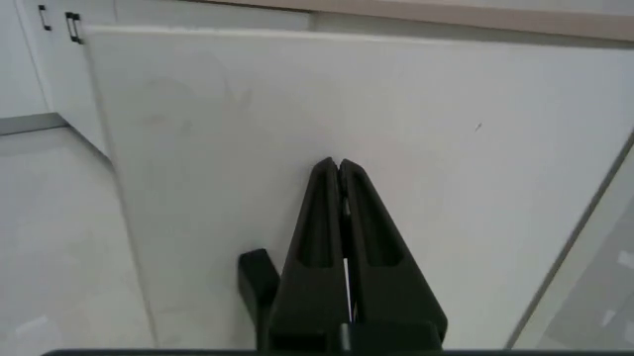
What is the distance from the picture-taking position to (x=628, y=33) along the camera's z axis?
0.844 ft

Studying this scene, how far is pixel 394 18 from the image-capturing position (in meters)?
0.391

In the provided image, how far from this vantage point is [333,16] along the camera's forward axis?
18.04 inches

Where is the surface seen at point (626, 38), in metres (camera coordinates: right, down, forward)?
(0.251, -0.114, 0.258)

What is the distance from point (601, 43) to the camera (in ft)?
0.889

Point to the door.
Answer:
(199, 119)

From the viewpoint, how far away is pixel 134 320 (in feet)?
2.666

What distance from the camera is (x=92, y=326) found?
78.6cm

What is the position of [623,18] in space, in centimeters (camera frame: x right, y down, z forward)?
(24.6, -12.9, 25.6)

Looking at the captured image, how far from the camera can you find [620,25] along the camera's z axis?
25.9 centimetres

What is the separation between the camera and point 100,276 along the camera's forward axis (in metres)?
0.919
